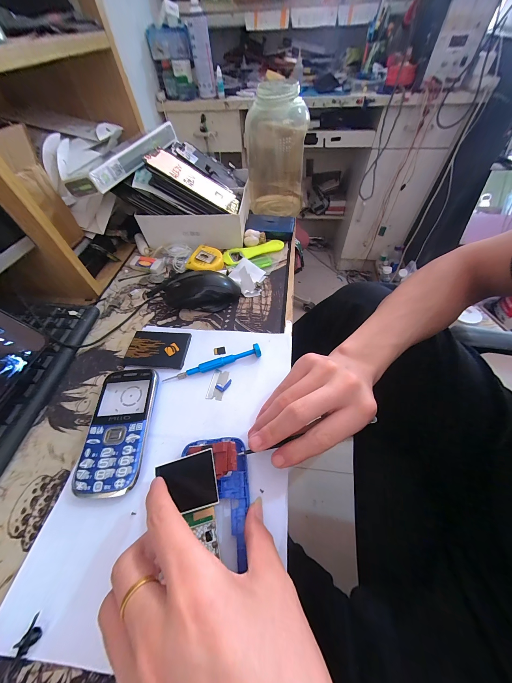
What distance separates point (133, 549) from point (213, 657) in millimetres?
84

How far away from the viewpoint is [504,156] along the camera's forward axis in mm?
962

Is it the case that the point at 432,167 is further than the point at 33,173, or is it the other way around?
the point at 432,167

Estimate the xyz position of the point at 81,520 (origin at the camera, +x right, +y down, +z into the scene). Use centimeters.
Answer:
(-15.3, 15.6, 20.1)

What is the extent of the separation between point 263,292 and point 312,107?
1.086 m

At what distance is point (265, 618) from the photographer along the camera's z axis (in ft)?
0.377

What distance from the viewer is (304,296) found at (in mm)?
1381

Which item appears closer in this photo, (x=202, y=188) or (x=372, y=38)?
(x=202, y=188)

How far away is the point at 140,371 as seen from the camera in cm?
27.0

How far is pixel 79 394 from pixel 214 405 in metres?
0.162

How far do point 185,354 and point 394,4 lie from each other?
1.030 metres

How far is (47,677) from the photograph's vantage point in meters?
0.153

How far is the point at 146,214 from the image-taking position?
1.265ft

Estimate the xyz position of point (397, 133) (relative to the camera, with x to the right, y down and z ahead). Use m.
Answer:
(0.625, -0.919, 1.018)

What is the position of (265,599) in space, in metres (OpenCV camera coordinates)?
(0.005, 0.141, 0.125)

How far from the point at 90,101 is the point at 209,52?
2.132 ft

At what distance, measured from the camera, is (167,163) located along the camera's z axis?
35.4cm

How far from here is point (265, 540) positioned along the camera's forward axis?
0.166 m

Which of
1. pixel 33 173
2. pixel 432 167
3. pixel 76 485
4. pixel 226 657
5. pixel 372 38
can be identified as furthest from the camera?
pixel 432 167

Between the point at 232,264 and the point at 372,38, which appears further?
the point at 372,38

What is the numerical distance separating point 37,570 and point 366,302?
0.475m

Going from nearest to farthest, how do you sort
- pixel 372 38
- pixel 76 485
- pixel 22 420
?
pixel 76 485 → pixel 22 420 → pixel 372 38

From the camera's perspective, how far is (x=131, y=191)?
1.169 feet
